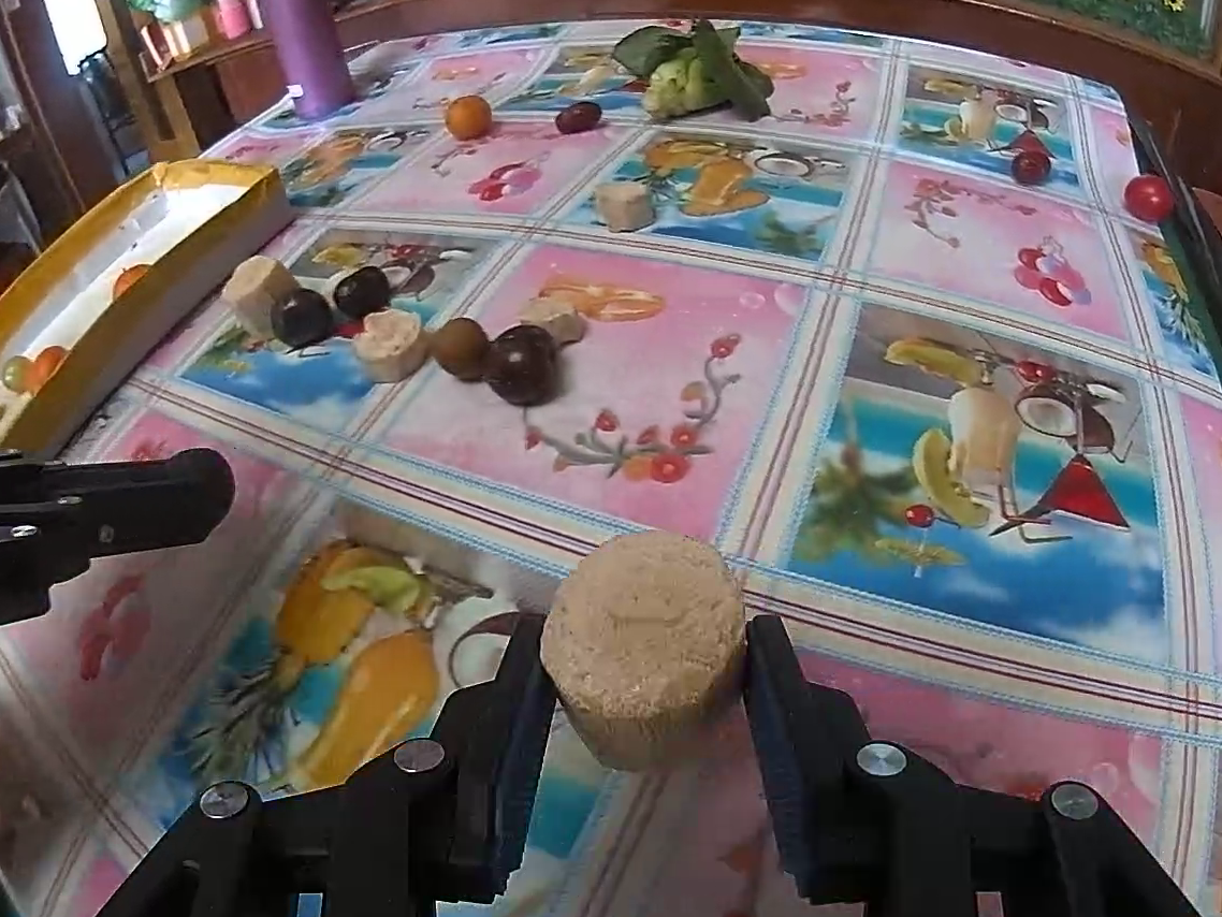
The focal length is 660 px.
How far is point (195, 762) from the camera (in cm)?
14.5
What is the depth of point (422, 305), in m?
0.271
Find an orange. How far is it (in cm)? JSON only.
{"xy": [470, 115], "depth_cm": 38.3}
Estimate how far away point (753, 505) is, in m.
0.191
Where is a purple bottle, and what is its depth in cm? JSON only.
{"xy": [321, 90], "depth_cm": 49.1}
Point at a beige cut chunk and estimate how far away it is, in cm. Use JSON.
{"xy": [643, 628], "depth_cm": 9.9}
